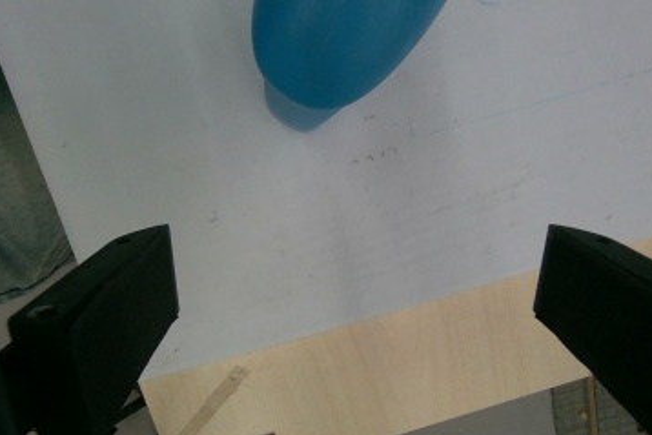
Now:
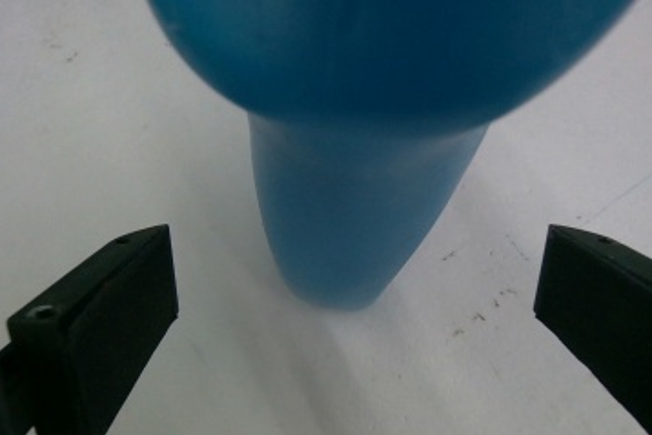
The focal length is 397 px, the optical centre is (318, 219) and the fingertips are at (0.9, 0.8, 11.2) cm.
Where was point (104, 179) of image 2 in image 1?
out of view
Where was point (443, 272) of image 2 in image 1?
[362, 125]
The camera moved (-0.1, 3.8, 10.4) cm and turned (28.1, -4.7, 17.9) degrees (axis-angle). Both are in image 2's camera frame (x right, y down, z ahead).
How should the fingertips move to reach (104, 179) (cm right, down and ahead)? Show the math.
Same point in image 1: out of view, so can't triangulate
Estimated depth ≈ 18.7 cm
Right of the camera = (x − centre x) × depth / focal length = (104 − 318) × 18.7 / 397 = -10.1 cm
Down from the camera = (y − centre y) × depth / focal length = (179 − 219) × 18.7 / 397 = -1.9 cm
Offset = (right, down, depth) − fingertips = (-10.1, -1.9, 18.7) − (0.9, 0.8, 11.2) = (-11.0, -2.7, 7.5) cm
Between the fingers? no
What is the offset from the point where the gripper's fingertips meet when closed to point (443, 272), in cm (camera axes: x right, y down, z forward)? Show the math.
Same point in image 1: (362, 125)
Lens distortion: small
Corrected for the turn = (362, 125) rotated by (-28.1, 4.7, -17.9) degrees = (395, 306)
Disparity in x = 395 − 443 = -48 px
Pixels from centre = 395 − 318 = 77 px
Depth = (focal length × move right − pixels from centre × move ahead) / disparity = (397 × (-0.1) − 77 × 10.4) / (-48) = (-39.7 − 800.8) / (-48) = -840.5 / (-48) = 17.5 cm
Right of the camera = (x − centre x) × depth / focal length = (443 − 318) × 17.5 / 397 = 5.5 cm
Down from the camera = (y − centre y) × depth / focal length = (272 − 219) × 17.5 / 397 = 2.3 cm
Offset = (right, down, depth) − fingertips = (5.5, 2.3, 17.5) − (0.9, 0.8, 11.2) = (4.6, 1.5, 6.3) cm
Between the fingers? no
